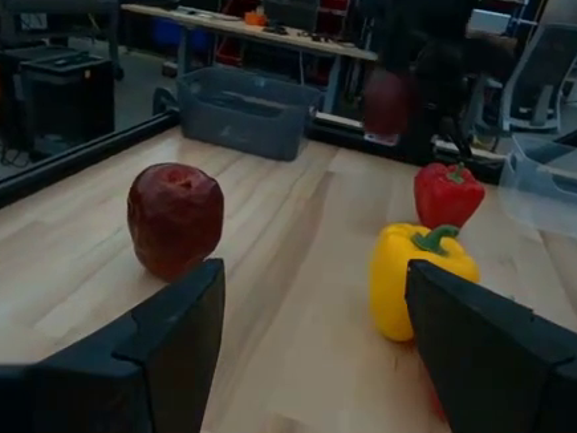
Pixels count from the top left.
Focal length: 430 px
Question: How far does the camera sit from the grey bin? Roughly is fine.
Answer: 69 centimeters

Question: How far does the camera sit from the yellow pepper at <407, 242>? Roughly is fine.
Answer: 30 centimeters

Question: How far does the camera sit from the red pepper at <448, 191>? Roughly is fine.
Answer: 44 centimeters

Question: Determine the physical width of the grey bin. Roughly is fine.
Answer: 18 centimeters

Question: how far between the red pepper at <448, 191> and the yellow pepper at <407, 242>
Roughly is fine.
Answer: 17 centimeters

